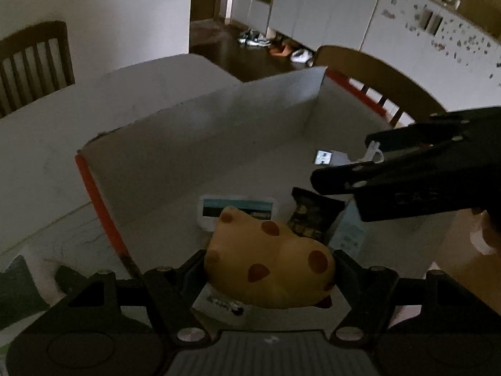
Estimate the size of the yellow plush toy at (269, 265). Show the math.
Actual span ≈ 5.8 cm
Edges: (209, 244), (332, 287)
Apparent span = √((332 − 209)² + (287 − 244)²) = 130 px
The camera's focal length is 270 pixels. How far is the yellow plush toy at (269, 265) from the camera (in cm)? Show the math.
Depth = focal length × actual span ÷ apparent span = 270 × 5.8 ÷ 130 = 12.0 cm
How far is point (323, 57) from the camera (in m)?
0.65
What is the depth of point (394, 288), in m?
0.08
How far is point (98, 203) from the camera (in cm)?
13.7
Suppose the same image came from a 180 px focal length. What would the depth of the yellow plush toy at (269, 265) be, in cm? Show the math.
Depth = focal length × actual span ÷ apparent span = 180 × 5.8 ÷ 130 = 8.0 cm
